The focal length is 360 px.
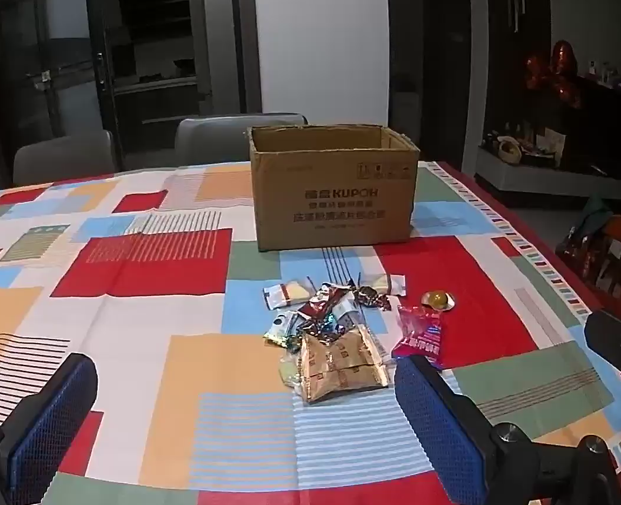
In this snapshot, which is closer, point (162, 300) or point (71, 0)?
point (162, 300)

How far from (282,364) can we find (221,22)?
1.64 meters

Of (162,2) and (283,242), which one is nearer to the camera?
(283,242)

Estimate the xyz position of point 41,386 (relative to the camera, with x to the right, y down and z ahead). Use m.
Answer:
(-0.273, 0.143, 0.280)

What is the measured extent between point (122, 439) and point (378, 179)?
1.412 feet

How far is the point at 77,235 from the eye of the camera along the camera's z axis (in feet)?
1.82

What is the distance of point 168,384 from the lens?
0.31m

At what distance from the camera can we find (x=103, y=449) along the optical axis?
23.8 centimetres

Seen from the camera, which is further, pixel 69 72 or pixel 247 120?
pixel 69 72

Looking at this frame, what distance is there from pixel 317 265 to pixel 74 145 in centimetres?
81.9

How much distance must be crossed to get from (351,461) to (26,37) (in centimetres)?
212.7

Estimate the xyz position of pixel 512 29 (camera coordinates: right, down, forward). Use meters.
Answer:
(1.570, -1.585, 1.980)

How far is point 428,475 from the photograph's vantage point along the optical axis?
0.800ft

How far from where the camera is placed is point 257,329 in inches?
15.18

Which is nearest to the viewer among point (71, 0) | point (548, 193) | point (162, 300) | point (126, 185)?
point (162, 300)

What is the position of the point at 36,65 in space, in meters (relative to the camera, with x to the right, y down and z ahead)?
(-1.341, -0.984, 1.263)

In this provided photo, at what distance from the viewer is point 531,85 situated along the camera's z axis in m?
2.16

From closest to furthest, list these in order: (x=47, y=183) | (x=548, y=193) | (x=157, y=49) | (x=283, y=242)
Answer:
(x=283, y=242) → (x=47, y=183) → (x=548, y=193) → (x=157, y=49)

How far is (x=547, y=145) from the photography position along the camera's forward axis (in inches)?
89.97

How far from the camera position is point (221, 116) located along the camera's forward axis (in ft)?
3.01

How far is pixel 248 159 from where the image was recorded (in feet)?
3.04

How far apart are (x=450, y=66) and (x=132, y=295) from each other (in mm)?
3296

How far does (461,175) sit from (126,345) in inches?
32.59
